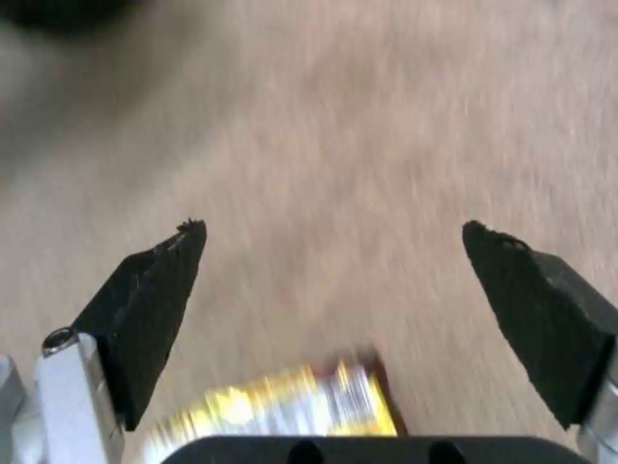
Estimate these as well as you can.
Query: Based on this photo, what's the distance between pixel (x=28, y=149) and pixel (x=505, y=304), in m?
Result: Approximately 0.465m.
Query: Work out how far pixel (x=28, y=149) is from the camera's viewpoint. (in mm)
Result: 350mm, roughly.
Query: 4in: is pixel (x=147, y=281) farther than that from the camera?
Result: no
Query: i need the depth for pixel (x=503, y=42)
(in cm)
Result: I'd say 40.3cm.
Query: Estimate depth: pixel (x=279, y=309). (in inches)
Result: Its depth is about 10.3in.
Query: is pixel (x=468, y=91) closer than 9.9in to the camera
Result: no
